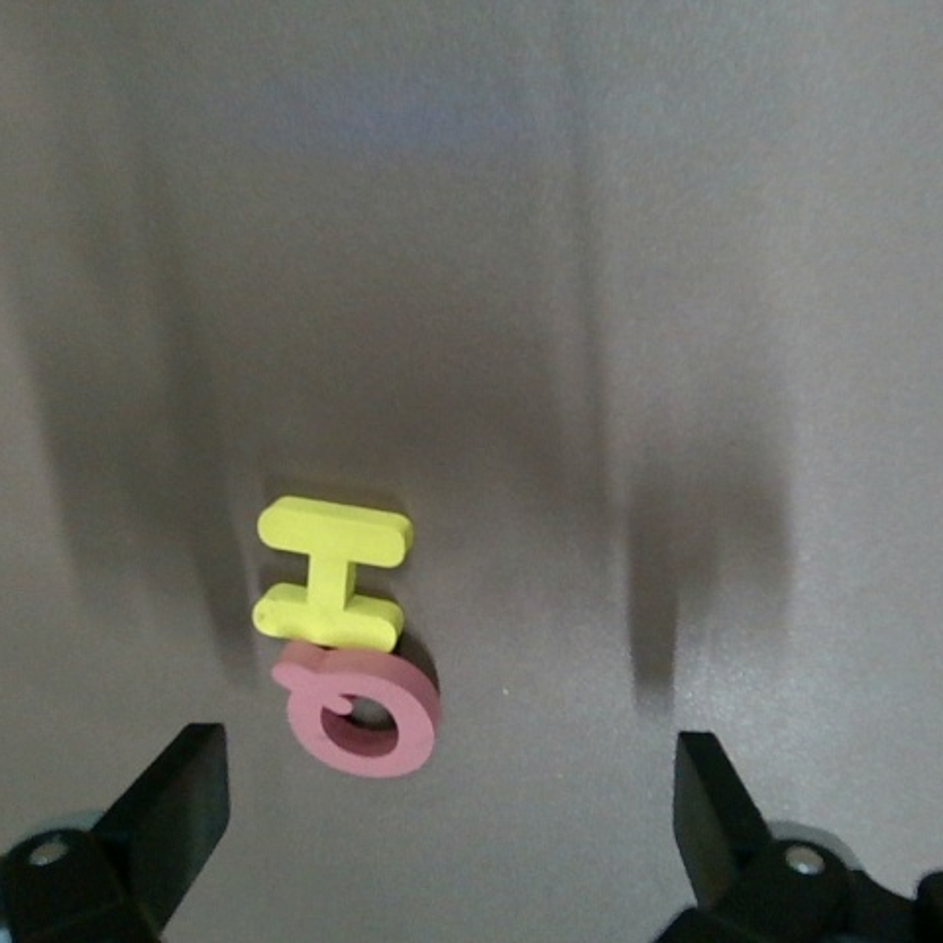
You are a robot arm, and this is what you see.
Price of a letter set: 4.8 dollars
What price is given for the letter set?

4.8 dollars

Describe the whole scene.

Two foam-like letter shapes, one yellow and one pink, lie touching each other on a plain grey surface. Two black gripper fingers reach in from the bottom corners, and soft dark shadows or reflections streak the surface.

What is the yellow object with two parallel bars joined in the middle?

A letter shape, H or I

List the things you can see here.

A yellow letter, a pink letter, two black gripper fingers and a grey surface are in view.

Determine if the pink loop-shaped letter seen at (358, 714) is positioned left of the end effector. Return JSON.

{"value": true}

